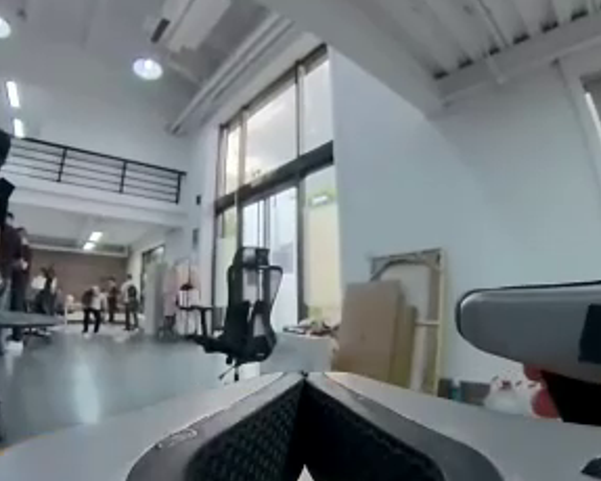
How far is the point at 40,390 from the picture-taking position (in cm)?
199.9

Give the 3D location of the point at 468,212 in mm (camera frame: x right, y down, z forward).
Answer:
(1261, -201, 2222)

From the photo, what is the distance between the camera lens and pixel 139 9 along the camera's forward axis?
389.0cm

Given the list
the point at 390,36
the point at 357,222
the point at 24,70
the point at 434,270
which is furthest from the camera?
the point at 24,70

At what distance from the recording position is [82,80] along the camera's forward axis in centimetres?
484.2

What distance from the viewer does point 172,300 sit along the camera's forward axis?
4957 mm

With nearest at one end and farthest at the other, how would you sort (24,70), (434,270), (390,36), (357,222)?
1. (390,36)
2. (434,270)
3. (357,222)
4. (24,70)

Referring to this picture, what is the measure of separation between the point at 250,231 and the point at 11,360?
3545 mm

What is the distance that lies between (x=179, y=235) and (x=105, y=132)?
2494 mm

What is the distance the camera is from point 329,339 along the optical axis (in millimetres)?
2635

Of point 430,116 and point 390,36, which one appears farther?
point 430,116

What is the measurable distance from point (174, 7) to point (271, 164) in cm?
287.5

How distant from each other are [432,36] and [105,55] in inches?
223.90

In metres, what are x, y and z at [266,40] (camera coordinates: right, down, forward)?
(-0.494, -2.982, 4.183)

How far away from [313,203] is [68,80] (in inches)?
203.88

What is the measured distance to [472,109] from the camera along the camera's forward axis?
2.23 meters

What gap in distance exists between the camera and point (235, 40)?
4711mm

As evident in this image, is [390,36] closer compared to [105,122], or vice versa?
[390,36]

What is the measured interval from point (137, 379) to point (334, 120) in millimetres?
3302

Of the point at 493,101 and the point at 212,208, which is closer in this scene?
the point at 493,101

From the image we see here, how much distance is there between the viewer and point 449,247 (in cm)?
230.0

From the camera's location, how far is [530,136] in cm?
190.1

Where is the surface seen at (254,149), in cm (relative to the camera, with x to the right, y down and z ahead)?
(-77.3, -153.0, 513.4)
